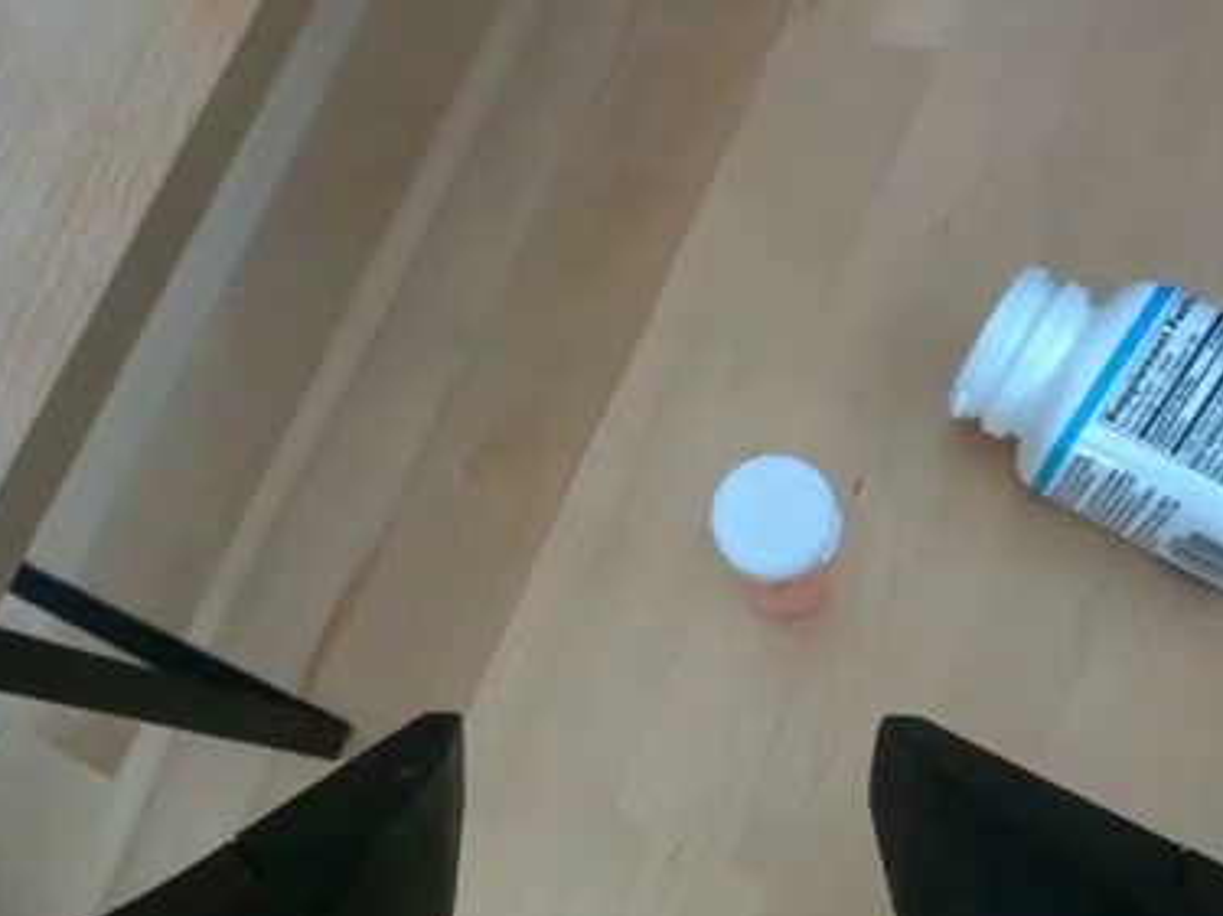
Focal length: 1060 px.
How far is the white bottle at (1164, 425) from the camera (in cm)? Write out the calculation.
Actual size ≈ 5.2 cm
Edges: (1112, 530), (1221, 311)
Apparent size = sqrt((1221 - 1112)^2 + (530 - 311)^2) = 245 px
Depth = focal length * actual size / apparent size = 1060 * 5.2 / 245 = 22.5 cm
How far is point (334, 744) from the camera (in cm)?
29.5
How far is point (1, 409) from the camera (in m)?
0.171
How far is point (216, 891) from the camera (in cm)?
7.0
